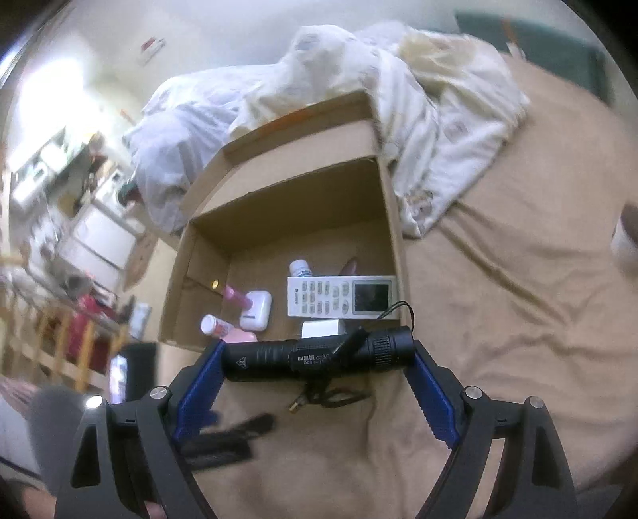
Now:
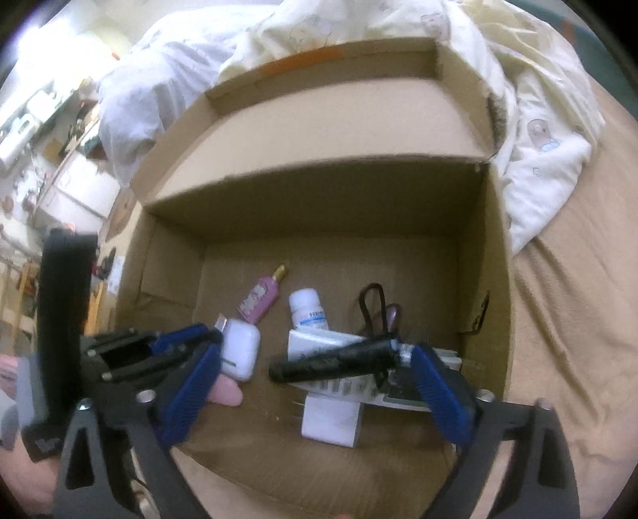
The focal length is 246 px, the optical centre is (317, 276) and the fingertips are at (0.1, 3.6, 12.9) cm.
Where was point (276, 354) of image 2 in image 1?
[283, 308]
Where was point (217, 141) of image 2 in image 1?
[236, 180]
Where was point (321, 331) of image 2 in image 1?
[308, 277]
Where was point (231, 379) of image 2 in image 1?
[250, 332]
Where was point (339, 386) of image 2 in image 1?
[321, 308]
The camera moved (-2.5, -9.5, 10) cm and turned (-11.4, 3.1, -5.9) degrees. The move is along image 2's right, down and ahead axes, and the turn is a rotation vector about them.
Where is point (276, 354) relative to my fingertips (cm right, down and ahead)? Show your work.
In image 1: (283, 308)
Lens distortion: small
Corrected for the turn = (283, 308) rotated by (11.4, -3.1, 5.9) degrees = (269, 255)
Parallax in y = 255 − 354 = -99 px
Pixels from centre = 255 − 276 = -21 px
Depth = (focal length × move down − pixels from centre × move ahead) ÷ parallax = (246 × (-9.5) − (-21) × 10) ÷ (-99) = (-2337 − (-210)) ÷ (-99) = -2127 ÷ (-99) = 21.5 cm
Right of the camera ≈ -3.7 cm
Down from the camera ≈ 7.1 cm
Offset = (right, down, depth) − fingertips = (-3.7, 7.1, 21.5) − (0.1, 3.6, 12.9) = (-3.8, 3.5, 8.6) cm
Would closing now pinch that exact spot? no
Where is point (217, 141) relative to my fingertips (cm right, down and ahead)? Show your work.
In image 1: (236, 180)
Lens distortion: too large to triangulate
Depth ≈ 19.8 cm
Right of the camera ≈ -9.7 cm
Down from the camera ≈ -13.1 cm
Offset = (right, down, depth) − fingertips = (-9.7, -13.1, 19.8) − (0.1, 3.6, 12.9) = (-9.8, -16.7, 6.9) cm
Would closing now pinch that exact spot? no
